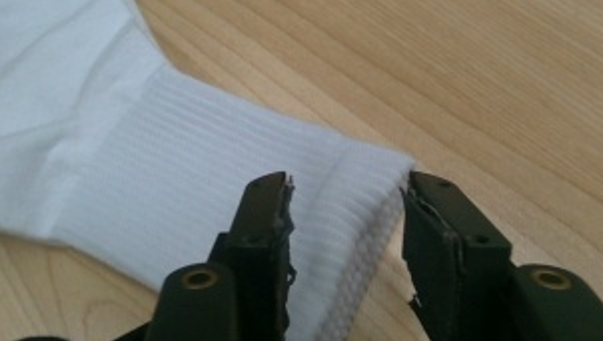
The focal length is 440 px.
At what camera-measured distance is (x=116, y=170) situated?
0.160 metres

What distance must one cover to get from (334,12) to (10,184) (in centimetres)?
14.1

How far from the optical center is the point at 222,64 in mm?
179

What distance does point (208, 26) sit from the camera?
7.45 inches

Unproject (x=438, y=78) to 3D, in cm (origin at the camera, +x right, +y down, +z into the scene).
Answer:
(5.1, -3.4, 16.1)

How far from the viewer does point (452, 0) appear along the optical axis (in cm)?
17.5

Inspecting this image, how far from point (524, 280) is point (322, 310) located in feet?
0.214

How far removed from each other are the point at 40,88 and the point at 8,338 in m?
0.096

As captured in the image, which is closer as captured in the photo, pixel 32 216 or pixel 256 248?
pixel 256 248

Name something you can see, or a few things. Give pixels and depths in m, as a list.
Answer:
- ribbed cuff (188,162): 0.157 m

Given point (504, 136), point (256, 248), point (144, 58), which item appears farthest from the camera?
point (144, 58)

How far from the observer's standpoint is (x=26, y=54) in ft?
0.622

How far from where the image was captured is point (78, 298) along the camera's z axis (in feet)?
0.483

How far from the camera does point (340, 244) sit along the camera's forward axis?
12.3 centimetres

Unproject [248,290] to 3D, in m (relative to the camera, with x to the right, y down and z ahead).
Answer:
(-0.009, 0.021, 0.074)

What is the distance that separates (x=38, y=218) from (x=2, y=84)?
68mm

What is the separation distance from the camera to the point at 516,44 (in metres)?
0.162

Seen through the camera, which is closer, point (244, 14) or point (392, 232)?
point (392, 232)
